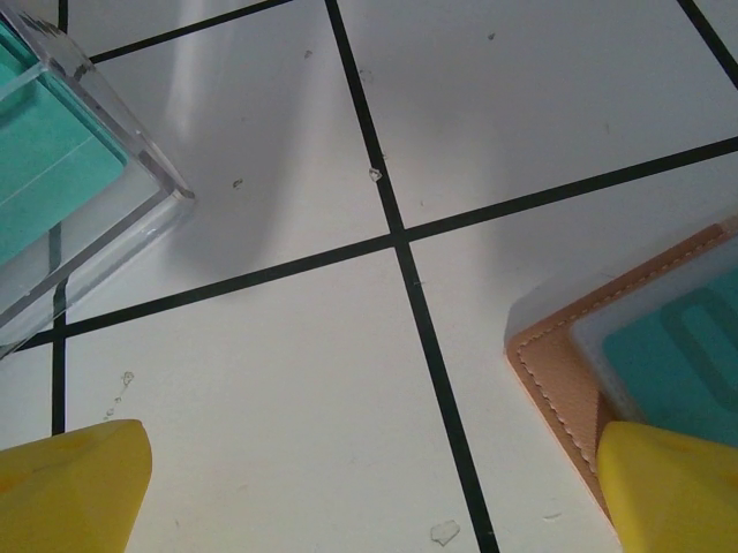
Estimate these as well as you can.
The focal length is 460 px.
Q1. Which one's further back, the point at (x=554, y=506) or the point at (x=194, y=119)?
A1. The point at (x=194, y=119).

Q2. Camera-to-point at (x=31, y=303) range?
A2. Approx. 12.7 centimetres.

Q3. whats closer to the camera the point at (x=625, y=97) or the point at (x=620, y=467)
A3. The point at (x=620, y=467).

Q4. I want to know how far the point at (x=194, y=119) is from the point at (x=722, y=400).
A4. Approx. 16.0 centimetres.

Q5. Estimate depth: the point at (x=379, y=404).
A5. Approx. 10.9 centimetres.

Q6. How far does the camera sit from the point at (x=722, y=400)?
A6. Approx. 9.5 centimetres.

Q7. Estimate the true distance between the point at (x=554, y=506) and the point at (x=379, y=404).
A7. Approx. 4.3 centimetres.

